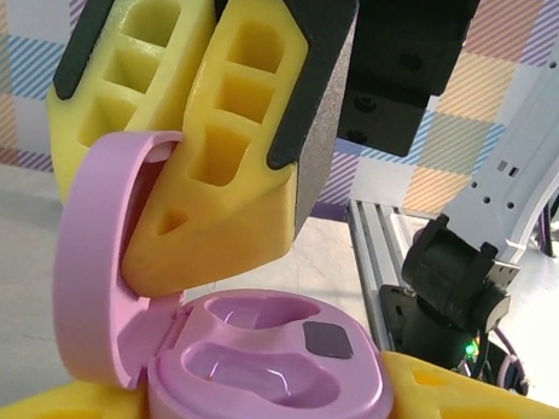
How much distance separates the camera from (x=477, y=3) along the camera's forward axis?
0.115 meters

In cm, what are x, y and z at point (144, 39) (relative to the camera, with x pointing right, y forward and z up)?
(-2.9, 10.0, 3.6)

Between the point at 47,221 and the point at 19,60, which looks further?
the point at 19,60

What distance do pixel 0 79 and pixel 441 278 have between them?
2.162ft

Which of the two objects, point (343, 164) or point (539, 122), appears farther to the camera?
point (343, 164)

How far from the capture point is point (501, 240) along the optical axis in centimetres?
38.0

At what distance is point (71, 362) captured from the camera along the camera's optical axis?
6.7 centimetres

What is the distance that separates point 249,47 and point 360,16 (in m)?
0.043

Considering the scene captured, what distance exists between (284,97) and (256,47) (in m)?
0.016

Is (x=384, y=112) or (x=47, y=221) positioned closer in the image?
(x=384, y=112)

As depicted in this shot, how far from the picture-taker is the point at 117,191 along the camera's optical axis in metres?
0.064

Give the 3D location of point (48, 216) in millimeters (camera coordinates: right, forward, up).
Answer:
(-284, 575, -9)

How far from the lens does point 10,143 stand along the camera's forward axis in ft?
2.384

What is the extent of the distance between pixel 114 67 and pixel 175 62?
0.047 ft

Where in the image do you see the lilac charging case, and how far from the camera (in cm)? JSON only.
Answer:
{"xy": [273, 387], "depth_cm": 7.3}

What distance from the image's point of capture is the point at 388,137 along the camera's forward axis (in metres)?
0.147

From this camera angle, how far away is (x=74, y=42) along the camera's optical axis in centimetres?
9.5

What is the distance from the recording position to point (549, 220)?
2.385 ft
